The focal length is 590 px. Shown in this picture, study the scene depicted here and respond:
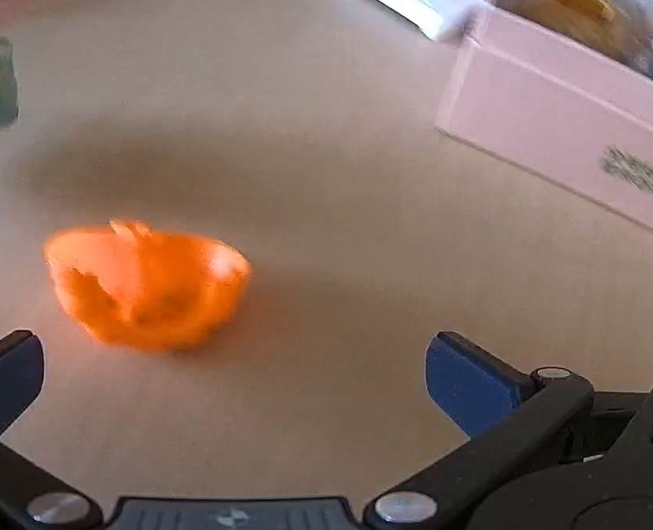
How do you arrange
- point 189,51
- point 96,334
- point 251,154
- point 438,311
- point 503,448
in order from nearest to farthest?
point 503,448
point 96,334
point 438,311
point 251,154
point 189,51

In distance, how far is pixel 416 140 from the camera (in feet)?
0.867

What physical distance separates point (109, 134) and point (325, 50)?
12.4 centimetres

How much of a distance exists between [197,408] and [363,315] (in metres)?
0.066

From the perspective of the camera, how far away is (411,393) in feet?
0.630

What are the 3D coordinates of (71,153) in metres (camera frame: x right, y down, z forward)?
(-0.105, -0.046, 0.225)

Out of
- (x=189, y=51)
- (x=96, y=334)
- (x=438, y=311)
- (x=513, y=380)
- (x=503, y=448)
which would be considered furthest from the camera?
(x=189, y=51)

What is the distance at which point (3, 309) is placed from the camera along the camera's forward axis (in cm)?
18.1

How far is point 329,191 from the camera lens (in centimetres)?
23.7

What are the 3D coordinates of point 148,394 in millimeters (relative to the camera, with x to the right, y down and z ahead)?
(-54, 42, 176)

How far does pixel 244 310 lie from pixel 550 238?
5.33 inches

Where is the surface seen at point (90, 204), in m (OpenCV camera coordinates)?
(-0.090, -0.022, 0.212)

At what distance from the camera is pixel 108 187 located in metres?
0.219

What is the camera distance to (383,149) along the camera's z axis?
0.257 meters

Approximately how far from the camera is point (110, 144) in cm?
23.2

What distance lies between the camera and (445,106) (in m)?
0.261

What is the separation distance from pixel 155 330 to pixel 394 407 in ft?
0.263

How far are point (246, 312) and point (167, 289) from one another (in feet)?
0.119

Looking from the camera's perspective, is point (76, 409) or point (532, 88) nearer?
point (76, 409)

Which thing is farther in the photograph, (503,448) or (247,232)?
(247,232)

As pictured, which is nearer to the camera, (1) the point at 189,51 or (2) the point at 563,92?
(2) the point at 563,92

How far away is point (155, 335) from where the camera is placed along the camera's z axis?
17.0 cm
